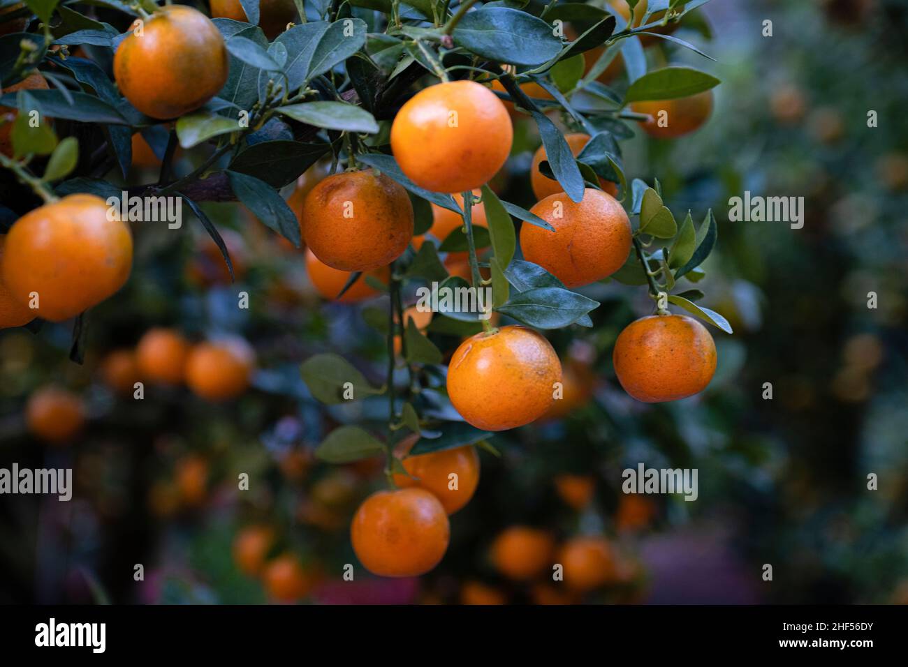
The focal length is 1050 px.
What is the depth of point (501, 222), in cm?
41.1
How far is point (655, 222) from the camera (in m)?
0.442
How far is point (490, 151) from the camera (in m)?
0.381
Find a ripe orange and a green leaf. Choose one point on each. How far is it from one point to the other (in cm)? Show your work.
Ripe orange: at (452, 136), depth ≈ 37.1 cm
Green leaf: at (507, 36), depth ≈ 40.2 cm
Difference across the image ≈ 4.9 cm
Depth difference = 40.2 - 37.1 = 3.1 cm
Distance = √(difference across the image² + depth difference²) = √(4.9² + 3.1²) = 5.8 cm
